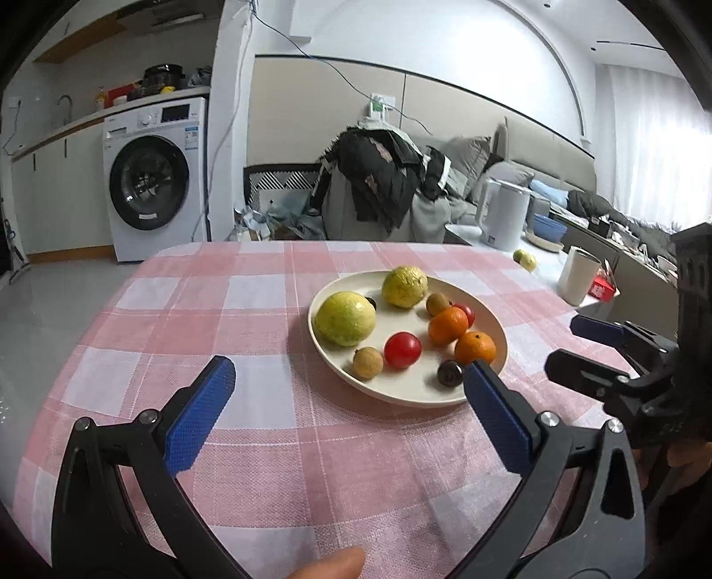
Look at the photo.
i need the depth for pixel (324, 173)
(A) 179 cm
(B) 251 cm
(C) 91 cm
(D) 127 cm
D
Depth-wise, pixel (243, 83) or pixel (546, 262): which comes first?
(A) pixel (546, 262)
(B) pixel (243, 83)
A
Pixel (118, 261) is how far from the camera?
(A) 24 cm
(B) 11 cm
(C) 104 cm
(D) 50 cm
C
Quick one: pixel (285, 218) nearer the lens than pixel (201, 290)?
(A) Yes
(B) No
B
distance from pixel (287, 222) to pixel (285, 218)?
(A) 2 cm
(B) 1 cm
A
